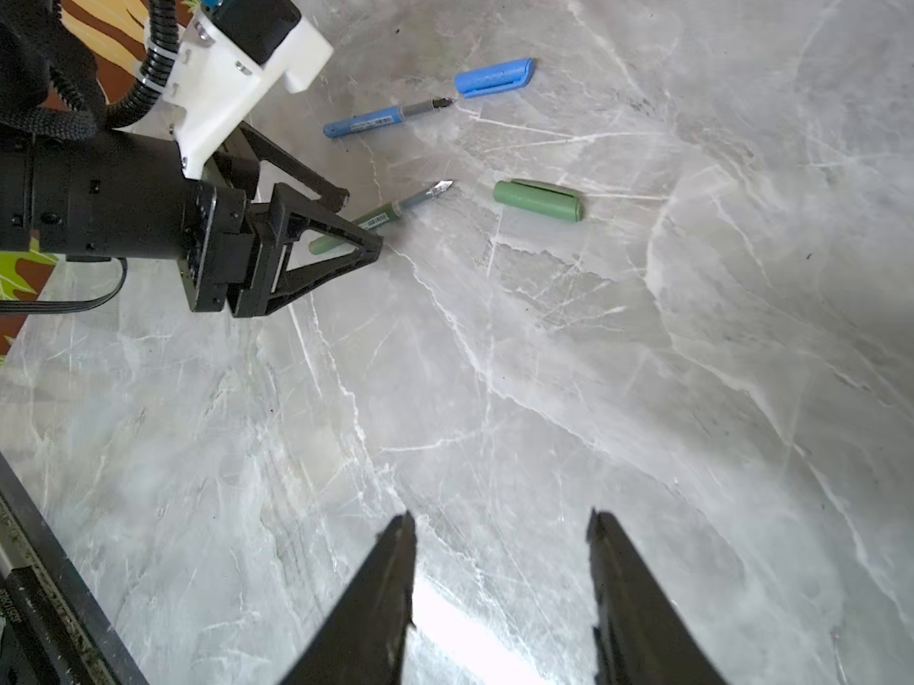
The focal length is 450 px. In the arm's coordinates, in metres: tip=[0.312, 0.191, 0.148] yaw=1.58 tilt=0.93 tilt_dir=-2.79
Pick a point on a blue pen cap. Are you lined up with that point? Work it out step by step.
Blue pen cap: at (508, 75)
Going straight down, the gripper lands at: (616, 511)
Gap right in the image ~ -0.047 m
Gap up in the image ~ 0.252 m
Image right, in the arm's axes = (cos(yaw), sin(yaw)) = (cos(1.58), sin(1.58)) = (-0.009, 1.000)
Image up, in the arm's axes = (-sin(yaw), cos(yaw)) = (-1.000, -0.009)
Move = gap right * image right + gap up * image up = -0.047 * (-0.009, 1.000) + 0.252 * (-1.000, -0.009) = (-0.252, -0.049) m
New position = tip + move = (0.312, 0.191) + (-0.252, -0.049) = (0.060, 0.142) m
Length of the move = sqrt((-0.252)**2 + (-0.049)**2) = 0.257 m
Lined up (within 0.02 m)? 0.257 >= 0.02, so no
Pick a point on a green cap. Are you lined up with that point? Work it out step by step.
Green cap: at (530, 195)
Going straight down, the gripper lands at: (616, 511)
Gap right in the image ~ -0.034 m
Gap up in the image ~ 0.160 m
Image right, in the arm's axes = (cos(yaw), sin(yaw)) = (cos(1.58), sin(1.58)) = (-0.009, 1.000)
Image up, in the arm's axes = (-sin(yaw), cos(yaw)) = (-1.000, -0.009)
Move = gap right * image right + gap up * image up = -0.034 * (-0.009, 1.000) + 0.160 * (-1.000, -0.009) = (-0.160, -0.035) m
New position = tip + move = (0.312, 0.191) + (-0.160, -0.035) = (0.152, 0.156) m
Length of the move = sqrt((-0.160)**2 + (-0.035)**2) = 0.164 m
Lined up (within 0.02 m)? 0.164 >= 0.02, so no
